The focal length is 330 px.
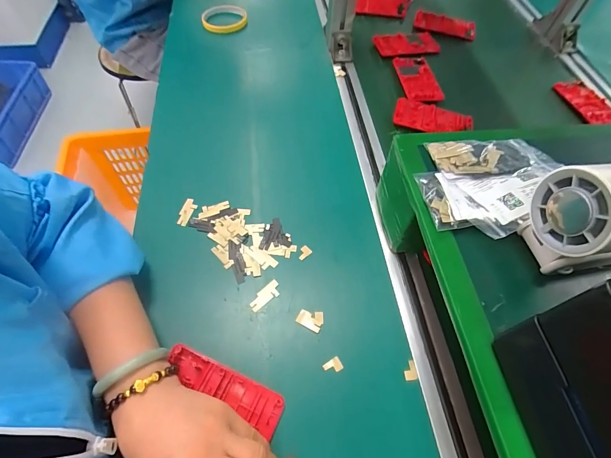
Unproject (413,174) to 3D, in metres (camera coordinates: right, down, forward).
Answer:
(0.106, -0.054, 0.329)

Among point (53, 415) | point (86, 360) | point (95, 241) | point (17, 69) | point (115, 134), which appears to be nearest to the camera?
point (53, 415)

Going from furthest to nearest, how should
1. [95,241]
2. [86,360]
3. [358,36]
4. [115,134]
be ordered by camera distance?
[115,134] > [358,36] > [95,241] > [86,360]

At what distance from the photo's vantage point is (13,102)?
1.512 metres

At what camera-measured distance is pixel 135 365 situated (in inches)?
10.56

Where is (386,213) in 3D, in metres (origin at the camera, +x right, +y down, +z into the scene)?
(0.097, -0.019, 0.401)

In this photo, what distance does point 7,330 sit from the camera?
21.5cm

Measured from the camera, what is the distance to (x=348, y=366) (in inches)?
35.90

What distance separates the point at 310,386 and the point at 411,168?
2.580ft

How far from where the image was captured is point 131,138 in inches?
37.30

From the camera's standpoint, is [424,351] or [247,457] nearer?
[247,457]

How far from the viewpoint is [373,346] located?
905 mm

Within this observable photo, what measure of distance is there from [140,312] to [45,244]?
102 millimetres

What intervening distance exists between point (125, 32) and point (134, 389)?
1.004 m

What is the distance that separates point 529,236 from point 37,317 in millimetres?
397

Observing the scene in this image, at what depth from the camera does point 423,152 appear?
0.348 metres

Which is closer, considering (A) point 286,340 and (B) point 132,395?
(B) point 132,395

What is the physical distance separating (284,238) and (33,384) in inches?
10.40

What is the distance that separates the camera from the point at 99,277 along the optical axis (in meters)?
0.313

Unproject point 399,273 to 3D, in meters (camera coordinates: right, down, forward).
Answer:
(0.110, 0.052, 0.394)

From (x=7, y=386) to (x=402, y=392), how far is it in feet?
2.713

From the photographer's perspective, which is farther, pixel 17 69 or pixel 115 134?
pixel 17 69

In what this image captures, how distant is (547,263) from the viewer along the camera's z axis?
0.268 metres
